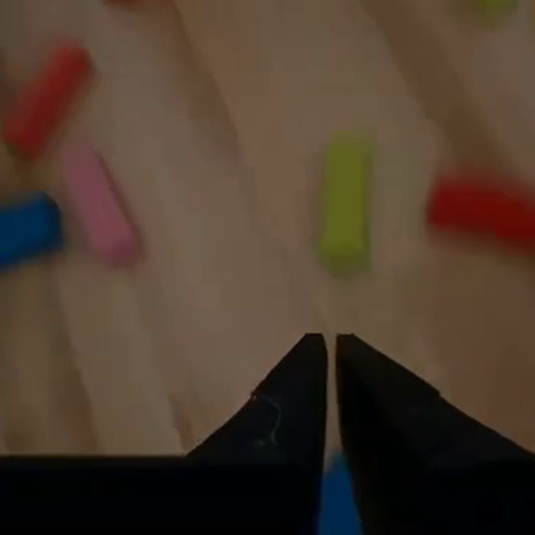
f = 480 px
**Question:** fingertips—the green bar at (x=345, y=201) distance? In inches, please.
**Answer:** 6.5in

